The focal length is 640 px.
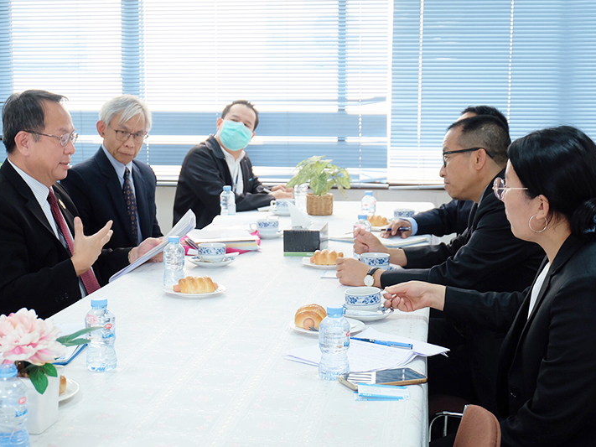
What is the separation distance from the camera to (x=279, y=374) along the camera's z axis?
53.2 inches

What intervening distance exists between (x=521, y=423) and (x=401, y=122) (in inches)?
138

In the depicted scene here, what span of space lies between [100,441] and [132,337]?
1.75 ft

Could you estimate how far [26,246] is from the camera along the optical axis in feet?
7.03

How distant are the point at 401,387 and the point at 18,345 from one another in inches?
28.4

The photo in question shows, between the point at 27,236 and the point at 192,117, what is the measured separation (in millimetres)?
2882

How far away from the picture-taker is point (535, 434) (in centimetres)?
136

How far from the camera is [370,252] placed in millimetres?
2430

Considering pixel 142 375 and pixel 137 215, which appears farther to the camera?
pixel 137 215

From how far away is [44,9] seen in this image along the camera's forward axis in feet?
16.2

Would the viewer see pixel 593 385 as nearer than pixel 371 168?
Yes

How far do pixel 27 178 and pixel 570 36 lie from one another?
12.3ft

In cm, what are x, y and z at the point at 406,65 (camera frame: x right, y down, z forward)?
(78, -113, 461)

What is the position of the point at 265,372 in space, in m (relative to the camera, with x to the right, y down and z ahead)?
(-0.07, 0.32, 1.36)

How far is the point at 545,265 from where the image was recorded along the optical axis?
1.71 m

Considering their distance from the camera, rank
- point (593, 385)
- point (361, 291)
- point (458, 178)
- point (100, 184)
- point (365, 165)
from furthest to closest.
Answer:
point (365, 165)
point (100, 184)
point (458, 178)
point (361, 291)
point (593, 385)

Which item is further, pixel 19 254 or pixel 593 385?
pixel 19 254

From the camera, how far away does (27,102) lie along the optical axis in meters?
2.26

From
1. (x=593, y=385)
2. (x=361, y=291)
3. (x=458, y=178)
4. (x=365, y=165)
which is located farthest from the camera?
(x=365, y=165)

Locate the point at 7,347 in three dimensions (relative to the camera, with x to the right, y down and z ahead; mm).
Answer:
(-445, 190, 971)

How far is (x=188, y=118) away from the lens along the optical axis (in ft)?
16.1

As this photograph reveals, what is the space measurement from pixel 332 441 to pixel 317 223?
1.72 m

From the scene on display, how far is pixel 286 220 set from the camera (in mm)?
3421
